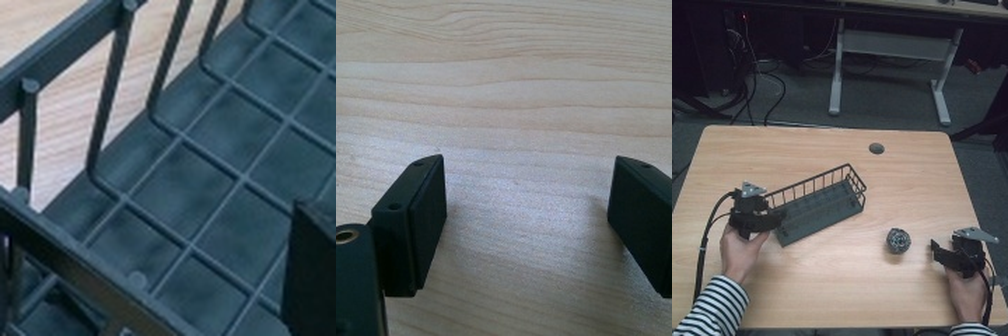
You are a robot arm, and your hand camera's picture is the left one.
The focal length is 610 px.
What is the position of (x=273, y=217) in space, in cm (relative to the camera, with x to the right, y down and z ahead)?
(3.3, 1.6, 20.2)

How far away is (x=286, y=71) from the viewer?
0.244m

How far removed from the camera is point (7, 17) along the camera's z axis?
0.791 ft

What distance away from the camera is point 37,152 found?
210 mm

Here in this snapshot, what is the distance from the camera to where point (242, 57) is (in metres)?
0.245

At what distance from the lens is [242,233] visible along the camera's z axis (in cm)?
19.6

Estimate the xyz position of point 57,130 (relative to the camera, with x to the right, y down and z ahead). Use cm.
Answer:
(-4.0, -1.3, 21.7)

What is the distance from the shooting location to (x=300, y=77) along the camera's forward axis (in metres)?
0.244

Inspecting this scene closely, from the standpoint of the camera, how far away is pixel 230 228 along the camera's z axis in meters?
0.196

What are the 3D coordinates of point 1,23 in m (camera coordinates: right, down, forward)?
(-0.066, -0.057, 0.239)

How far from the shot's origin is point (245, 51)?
247 mm

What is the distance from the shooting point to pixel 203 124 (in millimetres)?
220
